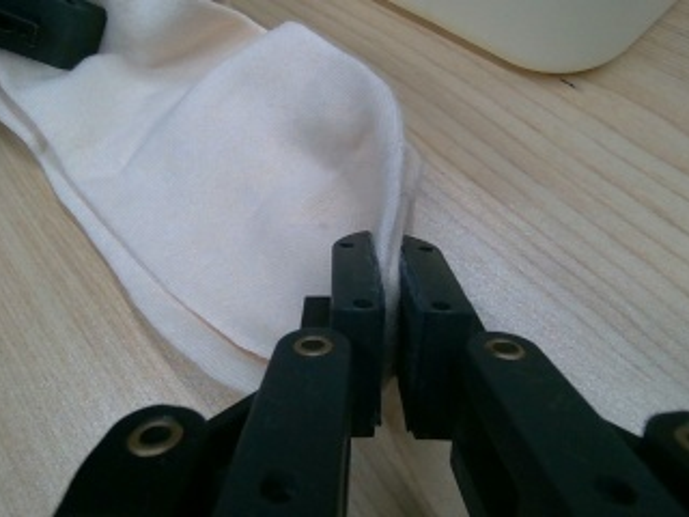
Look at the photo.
The point at x=194, y=171 is how far from the camera (metres)? ~0.124 meters
I'm trying to tell which is farther from the camera, the point at x=354, y=253 or the sock at pixel x=244, y=171. the sock at pixel x=244, y=171
What is the true 3D distance from the point at x=627, y=123 to the sock at pixel x=244, y=171 (metres)? ~0.108 meters
depth from camera for the point at x=627, y=123
Answer in metres. ~0.133 meters
Depth reading at the point at x=575, y=197 (metres)? ~0.123 meters
what depth is the point at x=190, y=240 at
Answer in metres. ~0.114 meters
Let me know the depth of the point at x=248, y=171. Answer in metres. ~0.121 meters
Tell me the distance from the camera to the point at x=332, y=375. Answer in metres. ~0.064 meters
